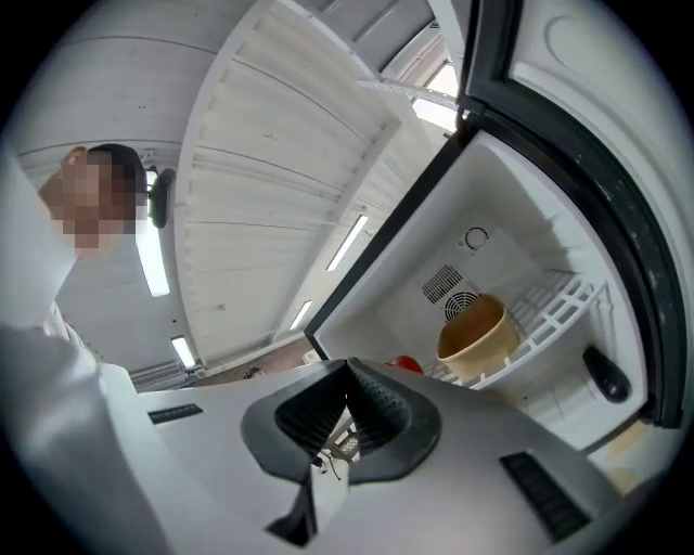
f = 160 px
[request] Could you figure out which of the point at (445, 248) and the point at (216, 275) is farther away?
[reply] the point at (216, 275)
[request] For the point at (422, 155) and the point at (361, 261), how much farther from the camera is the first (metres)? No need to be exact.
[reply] 2.1 meters
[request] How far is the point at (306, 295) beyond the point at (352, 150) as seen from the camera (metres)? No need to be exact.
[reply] 1.8 meters
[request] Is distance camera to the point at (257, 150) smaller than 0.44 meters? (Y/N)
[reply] N
